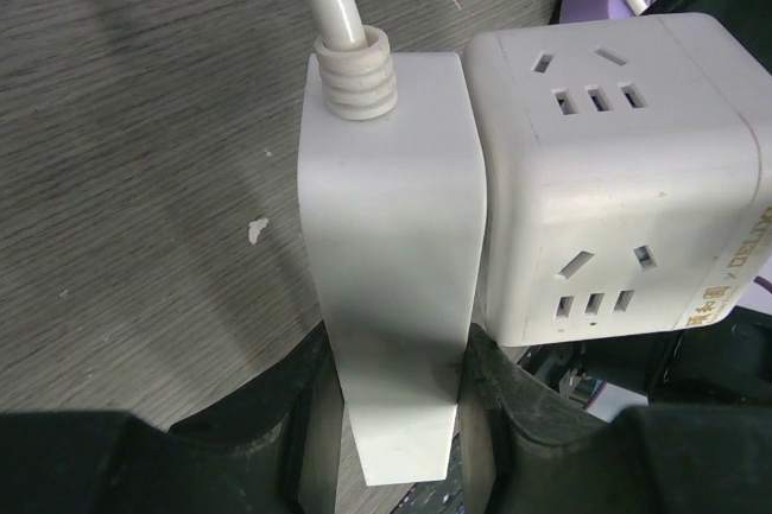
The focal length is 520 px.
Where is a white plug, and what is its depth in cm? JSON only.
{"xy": [657, 153], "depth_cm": 8.7}
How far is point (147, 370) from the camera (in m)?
0.166
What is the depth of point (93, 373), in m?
0.153
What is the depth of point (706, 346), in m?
0.356
